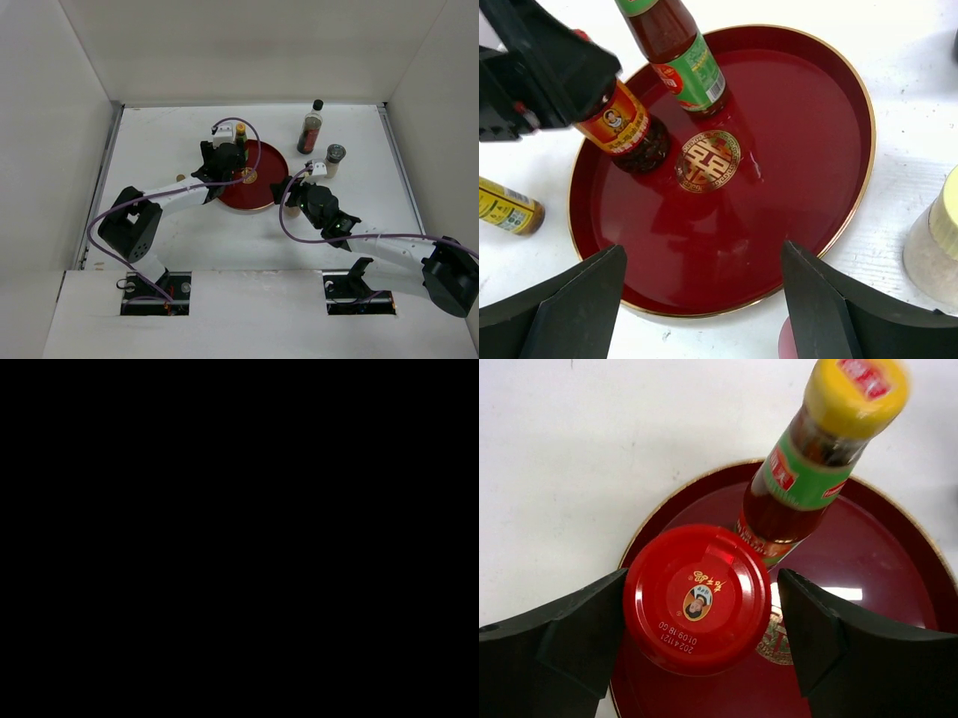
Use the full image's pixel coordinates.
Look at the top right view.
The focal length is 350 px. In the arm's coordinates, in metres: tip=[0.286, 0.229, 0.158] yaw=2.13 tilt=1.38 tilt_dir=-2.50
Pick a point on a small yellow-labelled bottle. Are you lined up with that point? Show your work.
Small yellow-labelled bottle: at (484, 201)
Where the gripper would land, going straight down: (779, 309)
Gap right in the image ≈ -0.269 m
Gap up in the image ≈ 0.115 m
Image right, in the arm's axes = (cos(yaw), sin(yaw)) = (cos(2.13), sin(2.13)) = (-0.531, 0.848)
Image up, in the arm's axes = (-sin(yaw), cos(yaw)) = (-0.848, -0.531)
Move = gap right × image right + gap up × image up = -0.269 × (-0.531, 0.848) + 0.115 × (-0.848, -0.531) = (0.045, -0.289) m
Goal = tip + move = (0.286, 0.229) + (0.045, -0.289) = (0.331, -0.060) m
Distance to move = √(0.045² + (-0.289)²) = 0.292 m
Lined up (within 0.02 m)? 0.292 ≥ 0.02, so no
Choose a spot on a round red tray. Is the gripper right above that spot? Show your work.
Round red tray: at (783, 141)
Where the gripper would land, going straight down: (779, 309)
Gap right in the image ≈ 0.021 m
Gap up in the image ≈ 0.144 m
Image right, in the arm's axes = (cos(yaw), sin(yaw)) = (cos(2.13), sin(2.13)) = (-0.531, 0.848)
Image up, in the arm's axes = (-sin(yaw), cos(yaw)) = (-0.848, -0.531)
Move = gap right × image right + gap up × image up = 0.021 × (-0.531, 0.848) + 0.144 × (-0.848, -0.531) = (-0.133, -0.059) m
Goal = tip + move = (0.286, 0.229) + (-0.133, -0.059) = (0.153, 0.170) m
Distance to move = √((-0.133)² + (-0.059)²) = 0.145 m
Lined up (within 0.02 m)? 0.145 ≥ 0.02, so no
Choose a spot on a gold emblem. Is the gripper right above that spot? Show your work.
Gold emblem: at (708, 158)
Where the gripper would land, going straight down: (779, 309)
Gap right in the image ≈ -0.052 m
Gap up in the image ≈ 0.147 m
Image right, in the arm's axes = (cos(yaw), sin(yaw)) = (cos(2.13), sin(2.13)) = (-0.531, 0.848)
Image up, in the arm's axes = (-sin(yaw), cos(yaw)) = (-0.848, -0.531)
Move = gap right × image right + gap up × image up = -0.052 × (-0.531, 0.848) + 0.147 × (-0.848, -0.531) = (-0.097, -0.122) m
Goal = tip + move = (0.286, 0.229) + (-0.097, -0.122) = (0.189, 0.107) m
Distance to move = √((-0.097)² + (-0.122)²) = 0.156 m
Lined up (within 0.02 m)? 0.156 ≥ 0.02, so no
